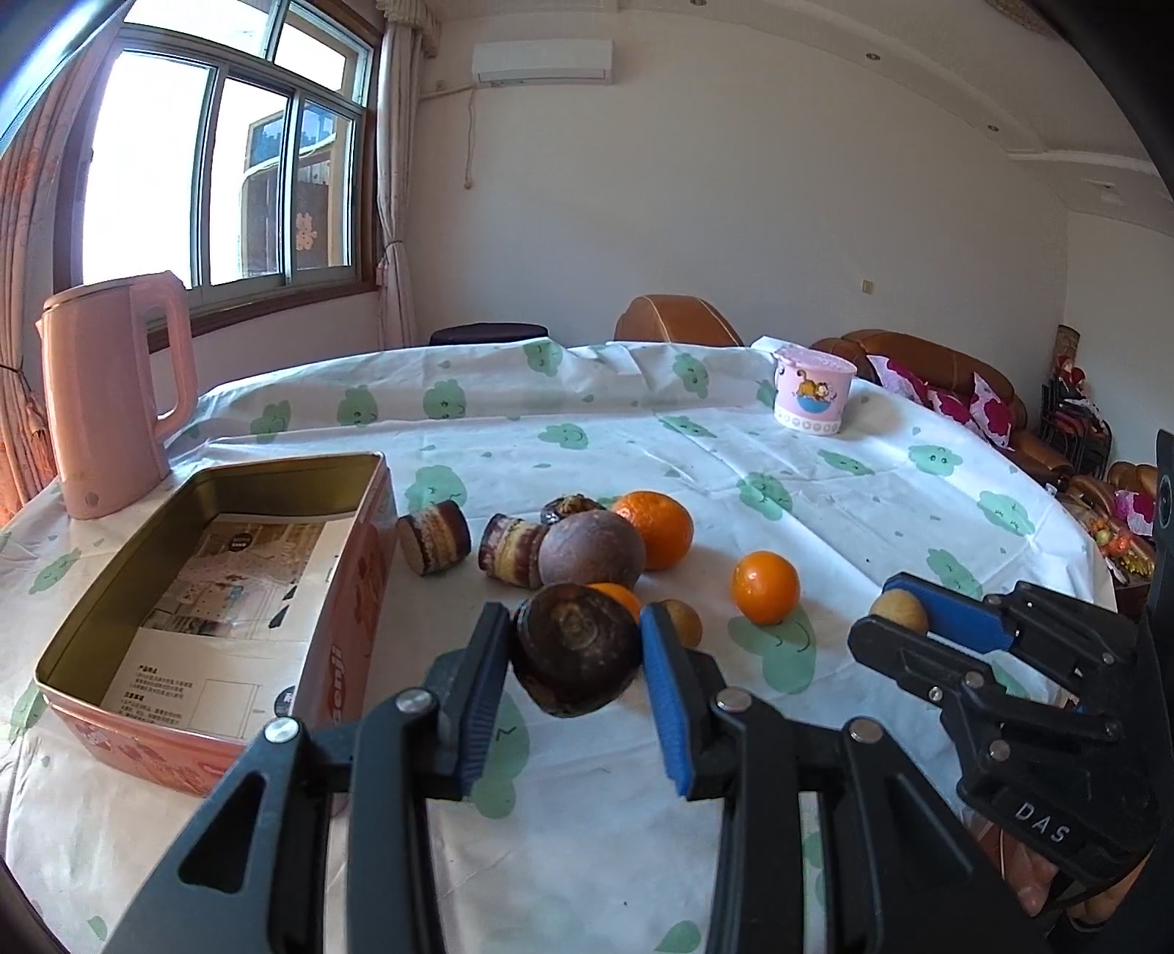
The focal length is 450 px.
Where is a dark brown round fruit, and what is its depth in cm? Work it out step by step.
Pixel: (577, 647)
Endpoints: (533, 595), (615, 698)
Size in the image = √((615 - 533)² + (698 - 595)²) = 132 px
True size ≈ 3.5 cm
Depth = focal length × true size / size in the image = 450 × 3.5 / 132 = 11.9 cm
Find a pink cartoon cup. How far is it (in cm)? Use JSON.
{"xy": [813, 382], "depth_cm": 42.6}
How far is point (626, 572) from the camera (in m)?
0.19
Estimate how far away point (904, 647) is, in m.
0.11
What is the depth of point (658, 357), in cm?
50.8
